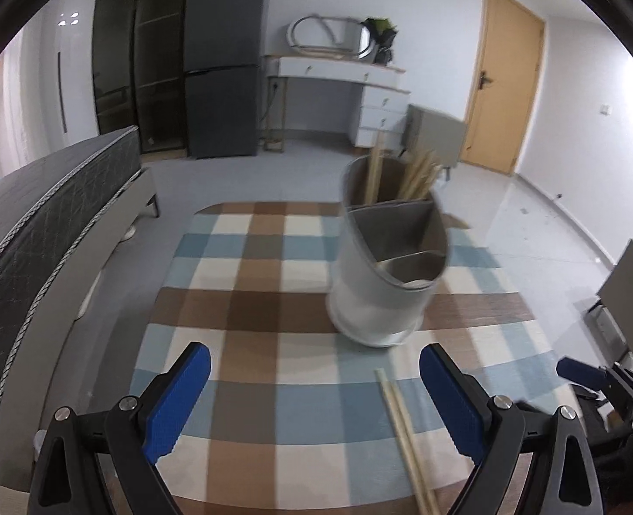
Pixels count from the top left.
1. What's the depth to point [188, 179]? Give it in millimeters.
approximately 1417 mm
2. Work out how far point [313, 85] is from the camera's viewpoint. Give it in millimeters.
approximately 1903 mm
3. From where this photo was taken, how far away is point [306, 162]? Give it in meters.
approximately 1.693 m
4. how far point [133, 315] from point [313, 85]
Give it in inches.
approximately 82.3 in
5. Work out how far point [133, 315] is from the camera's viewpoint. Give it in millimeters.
approximately 668 mm
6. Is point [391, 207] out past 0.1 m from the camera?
yes
